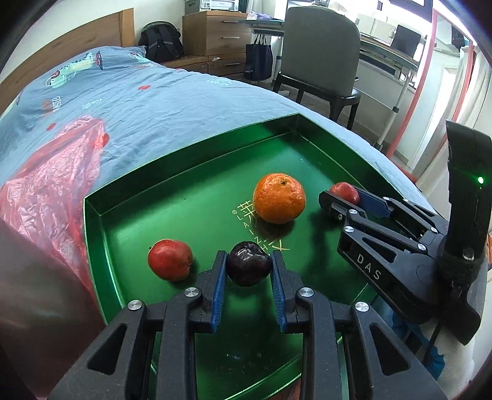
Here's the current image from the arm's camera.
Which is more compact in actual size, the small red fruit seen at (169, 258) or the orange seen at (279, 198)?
the small red fruit
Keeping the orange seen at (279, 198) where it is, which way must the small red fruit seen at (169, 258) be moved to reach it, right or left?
right
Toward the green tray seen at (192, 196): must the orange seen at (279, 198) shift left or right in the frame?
left
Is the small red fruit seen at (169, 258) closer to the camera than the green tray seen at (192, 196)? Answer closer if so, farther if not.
closer
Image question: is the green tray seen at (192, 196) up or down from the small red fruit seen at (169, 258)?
up
